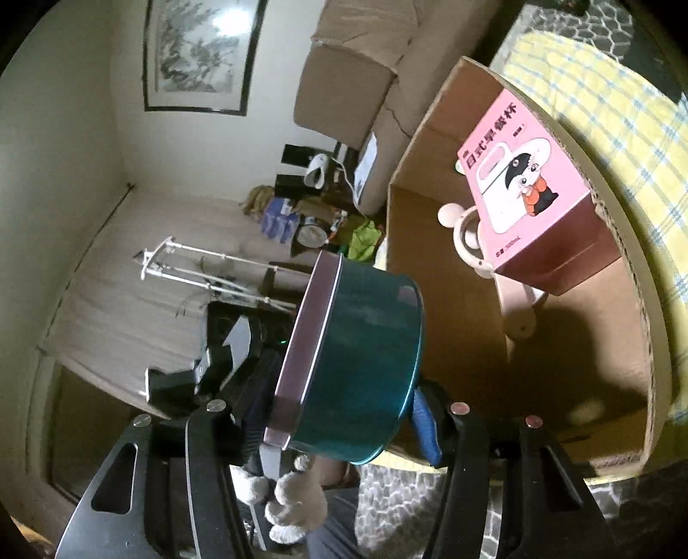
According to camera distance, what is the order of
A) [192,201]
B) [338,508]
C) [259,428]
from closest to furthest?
[259,428], [338,508], [192,201]

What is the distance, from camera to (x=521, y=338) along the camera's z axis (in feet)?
0.639

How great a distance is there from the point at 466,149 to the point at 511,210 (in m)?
0.106

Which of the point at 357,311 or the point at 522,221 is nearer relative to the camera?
the point at 357,311

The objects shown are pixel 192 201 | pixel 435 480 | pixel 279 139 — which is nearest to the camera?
pixel 435 480

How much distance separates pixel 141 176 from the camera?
1930 millimetres

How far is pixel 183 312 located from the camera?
5.329ft

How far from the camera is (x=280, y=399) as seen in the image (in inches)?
3.38

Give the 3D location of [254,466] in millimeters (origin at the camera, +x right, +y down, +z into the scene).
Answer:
(-61, 132, 154)

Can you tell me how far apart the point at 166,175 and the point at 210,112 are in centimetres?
83.2

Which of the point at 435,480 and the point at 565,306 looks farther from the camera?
the point at 435,480

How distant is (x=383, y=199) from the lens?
1155 millimetres

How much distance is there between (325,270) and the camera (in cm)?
10.7

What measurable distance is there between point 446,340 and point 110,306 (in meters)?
2.160

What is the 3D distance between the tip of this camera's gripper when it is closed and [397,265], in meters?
0.152

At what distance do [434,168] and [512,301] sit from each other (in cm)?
16.9

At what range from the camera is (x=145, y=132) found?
156.4 centimetres

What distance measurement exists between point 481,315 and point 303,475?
231 mm

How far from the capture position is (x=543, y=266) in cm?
14.8

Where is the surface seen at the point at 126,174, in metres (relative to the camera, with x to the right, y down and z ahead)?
(-2.159, -1.137, 1.878)

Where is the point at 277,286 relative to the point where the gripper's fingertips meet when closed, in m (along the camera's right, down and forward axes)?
(-0.426, -0.034, 1.724)

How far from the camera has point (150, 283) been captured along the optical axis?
1.625 meters

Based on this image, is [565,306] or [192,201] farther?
[192,201]

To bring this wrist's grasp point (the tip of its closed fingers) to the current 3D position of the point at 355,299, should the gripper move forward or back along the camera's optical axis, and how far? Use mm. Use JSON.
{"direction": "back", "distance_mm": 28}

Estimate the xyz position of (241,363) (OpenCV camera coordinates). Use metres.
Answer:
(-0.038, 0.031, 0.098)

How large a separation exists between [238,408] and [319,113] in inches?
68.17

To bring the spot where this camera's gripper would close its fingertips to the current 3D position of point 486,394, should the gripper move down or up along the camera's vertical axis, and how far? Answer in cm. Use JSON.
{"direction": "down", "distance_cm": 7.0}
